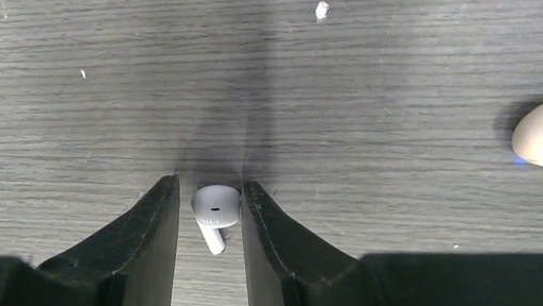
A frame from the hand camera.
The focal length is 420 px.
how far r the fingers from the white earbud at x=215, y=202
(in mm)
4 millimetres
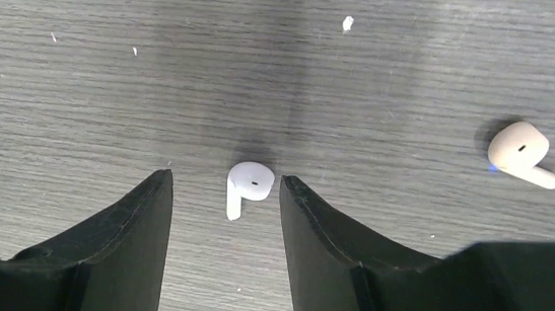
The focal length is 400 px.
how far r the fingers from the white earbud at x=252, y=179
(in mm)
13 millimetres
